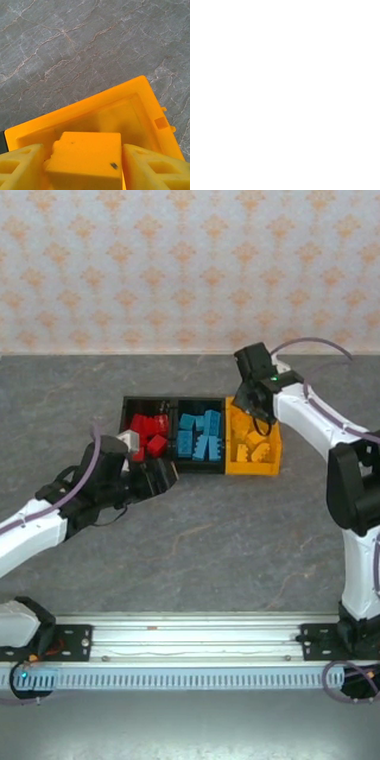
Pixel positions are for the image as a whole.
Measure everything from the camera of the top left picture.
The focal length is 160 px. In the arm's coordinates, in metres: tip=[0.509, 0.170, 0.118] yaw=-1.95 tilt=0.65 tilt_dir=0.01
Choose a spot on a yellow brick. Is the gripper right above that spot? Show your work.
Yellow brick: at (85, 156)
Spot straight below the gripper: (83, 151)
Offset right in the picture ≈ 0.006 m
Offset up in the picture ≈ 0.001 m
Picture right, in the arm's axes = (cos(yaw), sin(yaw)) = (cos(-1.95), sin(-1.95)) = (-0.370, -0.929)
Picture up, in the arm's axes = (-sin(yaw), cos(yaw)) = (0.929, -0.370)
Move = offset right × picture right + offset up × picture up = 0.006 × (-0.370, -0.929) + 0.001 × (0.929, -0.370) = (-0.001, -0.006) m
Goal = tip + move = (0.509, 0.170) + (-0.001, -0.006) = (0.508, 0.164) m
Length of the move = √((-0.001)² + (-0.006)²) = 0.006 m
Lined up (within 0.02 m)? 0.006 < 0.02, so yes
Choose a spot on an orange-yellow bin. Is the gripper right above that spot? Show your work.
Orange-yellow bin: at (85, 104)
Spot straight below the gripper: (83, 151)
Offset right in the picture ≈ -0.003 m
Offset up in the picture ≈ 0.030 m
Picture right, in the arm's axes = (cos(yaw), sin(yaw)) = (cos(-1.95), sin(-1.95)) = (-0.370, -0.929)
Picture up, in the arm's axes = (-sin(yaw), cos(yaw)) = (0.929, -0.370)
Move = offset right × picture right + offset up × picture up = -0.003 × (-0.370, -0.929) + 0.030 × (0.929, -0.370) = (0.029, -0.008) m
Goal = tip + move = (0.509, 0.170) + (0.029, -0.008) = (0.538, 0.162) m
Length of the move = √(0.029² + (-0.008)²) = 0.030 m
Lined up (within 0.02 m)? 0.030 ≥ 0.02, so no
